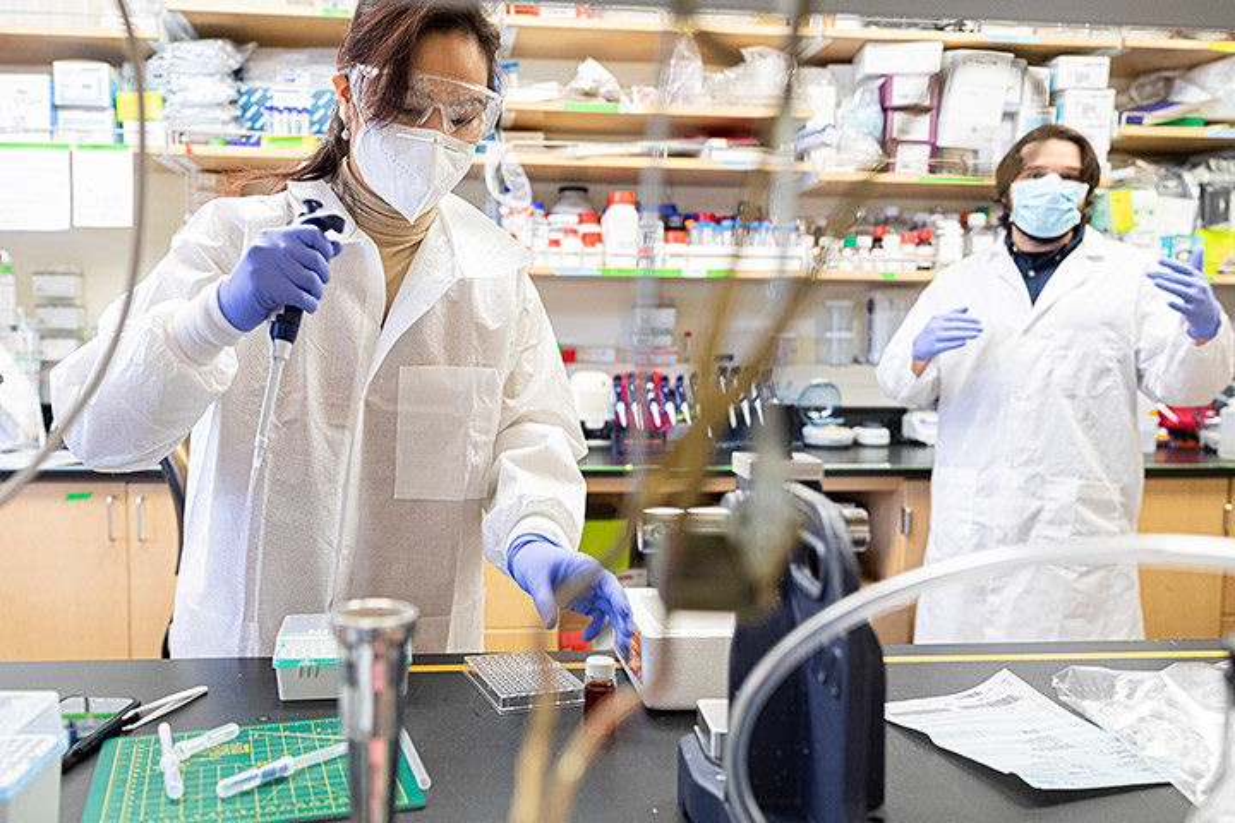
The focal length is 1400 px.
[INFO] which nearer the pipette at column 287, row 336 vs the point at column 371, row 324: The pipette at column 287, row 336
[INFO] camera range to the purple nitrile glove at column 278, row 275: 1.33 metres
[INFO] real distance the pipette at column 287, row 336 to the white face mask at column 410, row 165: 0.26 metres
